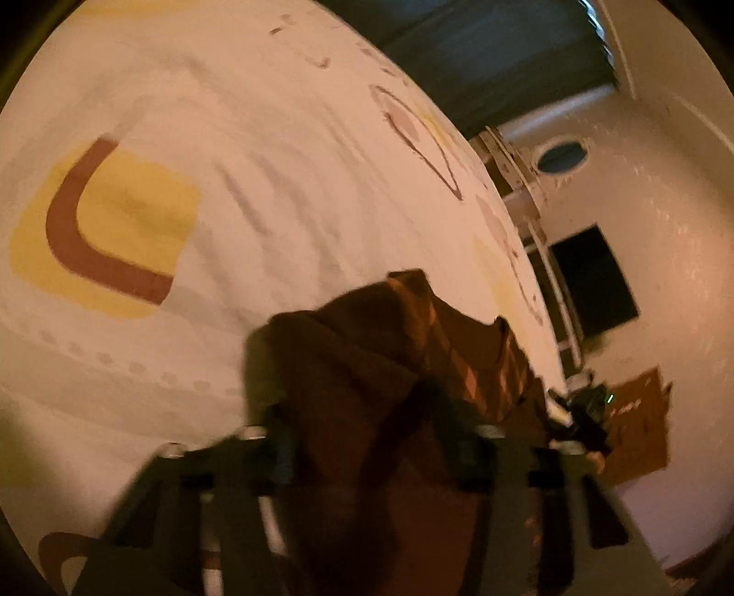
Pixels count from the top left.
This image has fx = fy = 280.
Input: How big is the depth gap between point column 251, row 135 and point column 214, row 368?
Output: approx. 5.1 centimetres
Input: What's the depth to point column 276, row 282?
Output: approx. 11.9 centimetres
Input: Between point column 523, row 112 and point column 378, row 400, what's the distance?
Output: approx. 342.1 centimetres
Input: How much further from the camera does point column 523, row 112 appear to be than point column 378, row 400?
Output: approx. 205.2 centimetres
Input: Give the depth of point column 519, row 112 relative to the camera.
Output: approx. 216.7 centimetres
